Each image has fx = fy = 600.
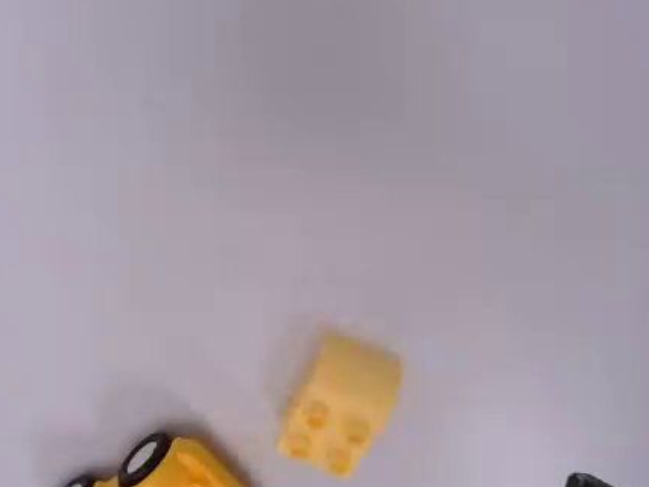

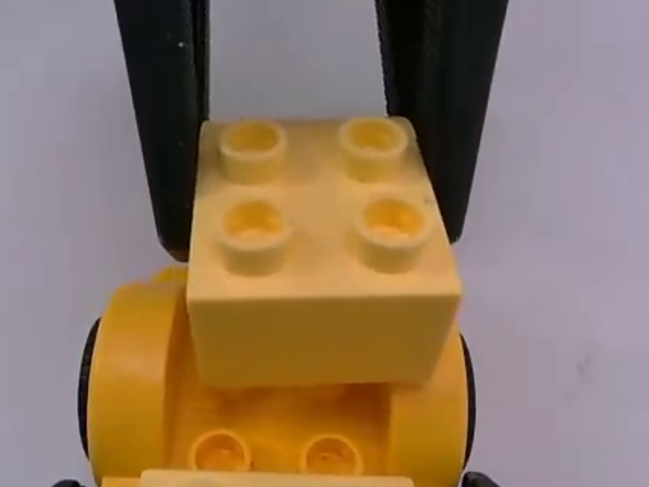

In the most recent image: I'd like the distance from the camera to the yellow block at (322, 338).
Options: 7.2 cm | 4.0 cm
7.2 cm
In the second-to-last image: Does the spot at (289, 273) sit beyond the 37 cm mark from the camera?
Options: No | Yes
No
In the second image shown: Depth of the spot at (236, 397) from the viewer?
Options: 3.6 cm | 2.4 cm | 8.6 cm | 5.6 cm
8.6 cm
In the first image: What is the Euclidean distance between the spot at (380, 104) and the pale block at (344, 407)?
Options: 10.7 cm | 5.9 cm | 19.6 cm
10.7 cm
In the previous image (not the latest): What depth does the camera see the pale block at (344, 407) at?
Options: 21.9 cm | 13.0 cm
21.9 cm
